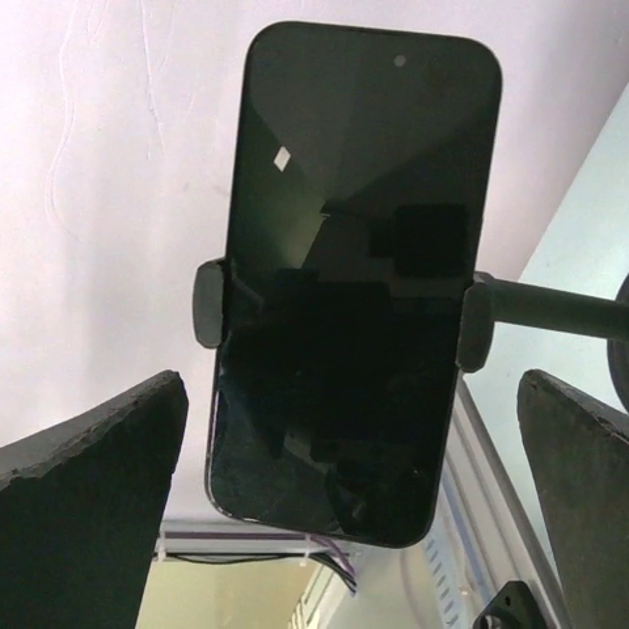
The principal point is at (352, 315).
[request] State the position of the black phone relative to the fingertips of the gripper as x, y, z values in cm, with the camera axes being x right, y down, z forward.
[reply] (0.5, -7.4, 0.2)
